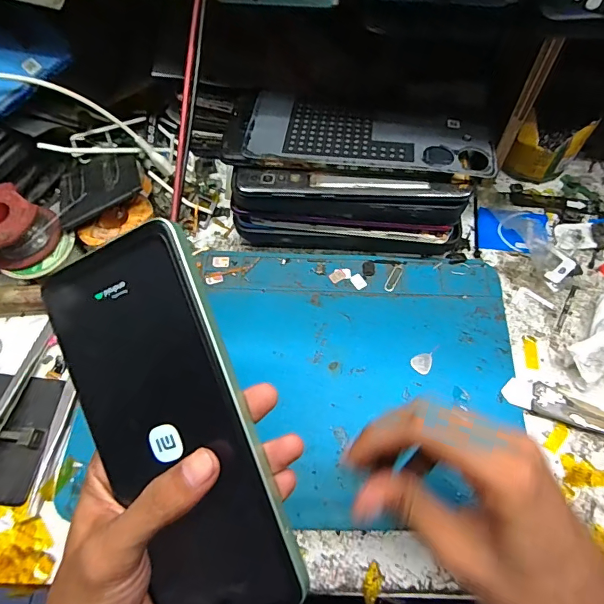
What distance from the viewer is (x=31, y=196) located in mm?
368

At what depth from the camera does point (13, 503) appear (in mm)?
267

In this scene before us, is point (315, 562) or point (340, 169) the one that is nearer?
point (315, 562)

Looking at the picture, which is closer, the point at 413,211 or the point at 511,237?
the point at 413,211

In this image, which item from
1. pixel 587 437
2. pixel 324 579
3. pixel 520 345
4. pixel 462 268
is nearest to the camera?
pixel 324 579

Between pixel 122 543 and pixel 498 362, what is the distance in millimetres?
252

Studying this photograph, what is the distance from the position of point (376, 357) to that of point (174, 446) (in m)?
0.162

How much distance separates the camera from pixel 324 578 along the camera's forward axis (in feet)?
0.765

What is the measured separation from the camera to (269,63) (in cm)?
36.9

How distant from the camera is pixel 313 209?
0.978ft

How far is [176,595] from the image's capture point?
187mm

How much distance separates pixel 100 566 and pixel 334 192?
232 mm

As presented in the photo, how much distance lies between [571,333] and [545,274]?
5.3 centimetres

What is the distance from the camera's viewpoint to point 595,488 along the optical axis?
0.246 metres

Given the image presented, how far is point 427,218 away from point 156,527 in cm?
23.7

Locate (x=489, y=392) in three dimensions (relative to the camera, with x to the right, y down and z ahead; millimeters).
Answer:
(133, 64, 279)

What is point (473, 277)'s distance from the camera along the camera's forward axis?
32.6cm

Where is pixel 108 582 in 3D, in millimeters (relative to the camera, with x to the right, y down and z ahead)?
(-72, 106, 160)

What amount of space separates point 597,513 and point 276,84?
0.399 meters

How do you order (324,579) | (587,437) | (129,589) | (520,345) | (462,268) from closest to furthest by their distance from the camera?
1. (129,589)
2. (324,579)
3. (587,437)
4. (520,345)
5. (462,268)

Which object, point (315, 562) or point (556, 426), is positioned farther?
point (556, 426)

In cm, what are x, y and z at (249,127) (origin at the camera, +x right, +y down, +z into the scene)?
(-3.3, -11.6, 29.9)

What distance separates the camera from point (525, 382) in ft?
0.920
